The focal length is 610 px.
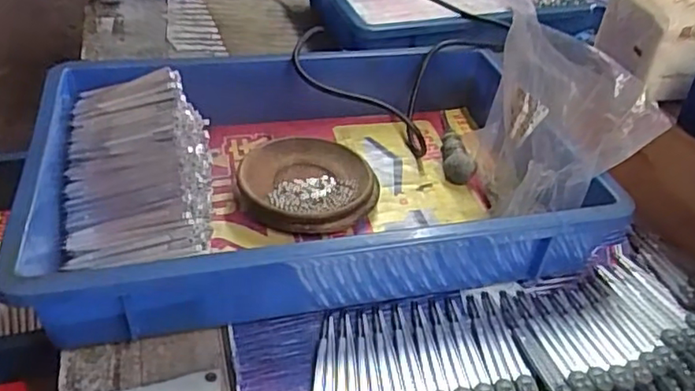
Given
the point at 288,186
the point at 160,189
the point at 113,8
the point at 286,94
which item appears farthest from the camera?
the point at 113,8

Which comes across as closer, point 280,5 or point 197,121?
point 197,121

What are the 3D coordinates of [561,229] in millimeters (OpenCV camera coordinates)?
(152, 24, 428)

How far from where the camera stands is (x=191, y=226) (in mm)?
449

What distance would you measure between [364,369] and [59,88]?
0.345m

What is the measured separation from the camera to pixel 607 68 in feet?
1.490

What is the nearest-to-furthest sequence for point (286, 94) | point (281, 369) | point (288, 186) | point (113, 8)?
point (281, 369), point (288, 186), point (286, 94), point (113, 8)

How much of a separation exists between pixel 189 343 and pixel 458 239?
200 mm

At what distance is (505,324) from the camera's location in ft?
1.459

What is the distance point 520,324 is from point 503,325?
0.012 metres

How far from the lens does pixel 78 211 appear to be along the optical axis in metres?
0.456

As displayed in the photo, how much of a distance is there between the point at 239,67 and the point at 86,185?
19.0 centimetres

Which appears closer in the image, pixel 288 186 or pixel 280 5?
pixel 288 186

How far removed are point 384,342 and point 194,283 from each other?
0.455 feet

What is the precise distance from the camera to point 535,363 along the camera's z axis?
1.354 feet

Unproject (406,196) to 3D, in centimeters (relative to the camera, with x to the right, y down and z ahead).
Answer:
(5.3, 0.1, 55.1)

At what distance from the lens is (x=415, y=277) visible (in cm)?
45.7

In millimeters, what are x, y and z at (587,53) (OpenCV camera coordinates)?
(183, -108, 459)

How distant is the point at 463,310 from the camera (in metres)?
0.461

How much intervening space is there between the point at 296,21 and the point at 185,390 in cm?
55.0

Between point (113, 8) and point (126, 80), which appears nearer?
point (126, 80)

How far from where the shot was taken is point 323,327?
438mm

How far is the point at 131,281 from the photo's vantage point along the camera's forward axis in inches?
14.29
